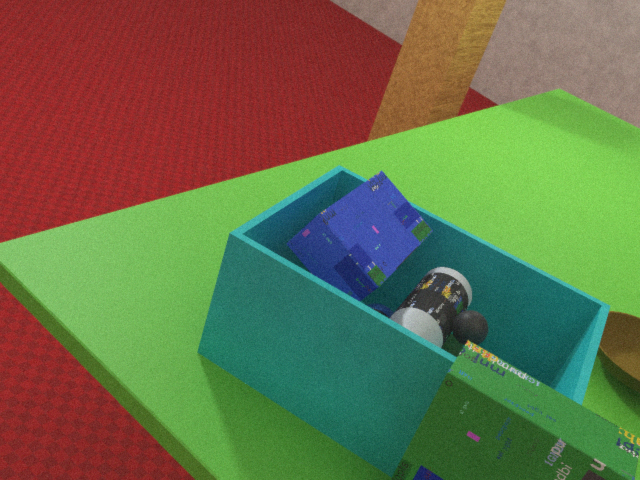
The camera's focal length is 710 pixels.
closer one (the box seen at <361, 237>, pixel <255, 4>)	box seen at <361, 237>
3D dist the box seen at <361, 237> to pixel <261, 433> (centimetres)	23.4
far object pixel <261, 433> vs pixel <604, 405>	pixel <604, 405>
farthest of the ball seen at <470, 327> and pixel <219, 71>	pixel <219, 71>
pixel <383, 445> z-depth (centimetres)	73.8
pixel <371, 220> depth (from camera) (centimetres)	80.4
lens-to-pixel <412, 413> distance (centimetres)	70.6
